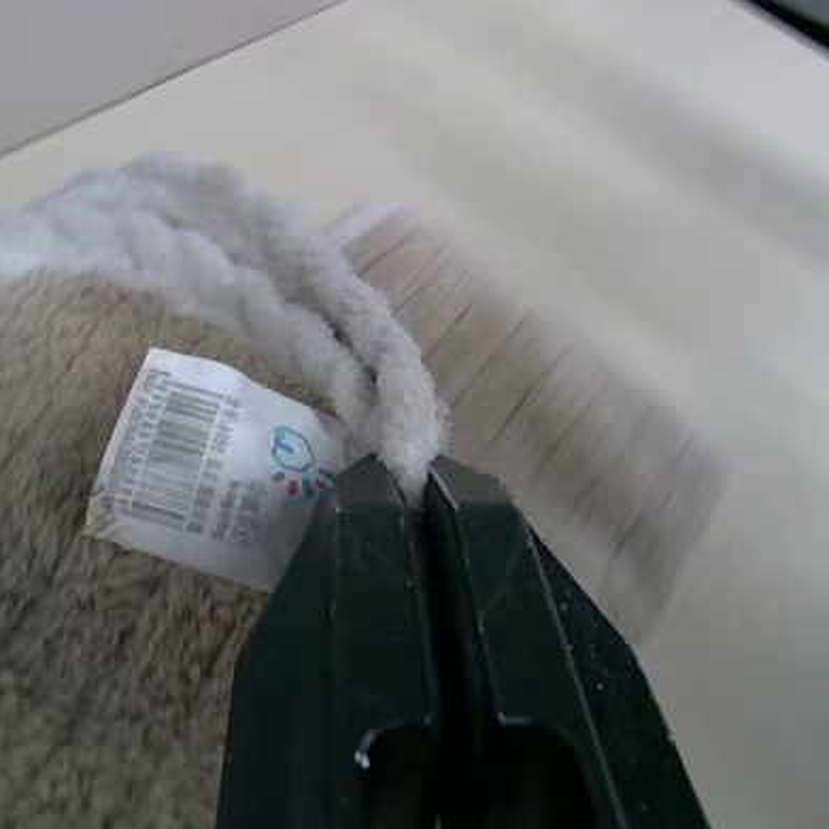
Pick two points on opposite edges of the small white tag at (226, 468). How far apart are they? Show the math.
Real size ≈ 2.5 cm
Edges: (192, 567), (257, 383)
Size in the image = √((257 - 192)² + (567 - 383)²) = 195 px
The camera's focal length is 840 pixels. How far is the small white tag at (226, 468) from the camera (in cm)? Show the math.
Distance = focal length · real size / size in the image = 840 · 2.5 / 195 = 10.8 cm
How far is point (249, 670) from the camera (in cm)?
6.3
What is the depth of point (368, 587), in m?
0.067
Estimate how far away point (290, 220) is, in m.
0.126
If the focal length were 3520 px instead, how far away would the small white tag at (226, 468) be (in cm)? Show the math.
Distance = focal length · real size / size in the image = 3520 · 2.5 / 195 = 45.1 cm
